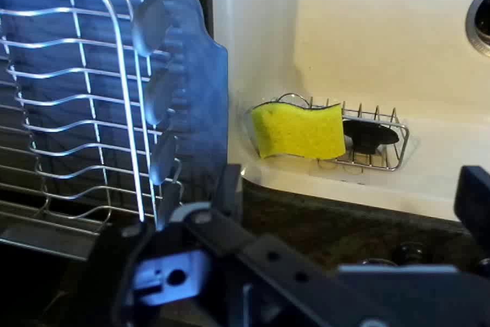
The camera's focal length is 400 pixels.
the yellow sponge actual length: 0.113 metres
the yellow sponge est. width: 0.066 metres
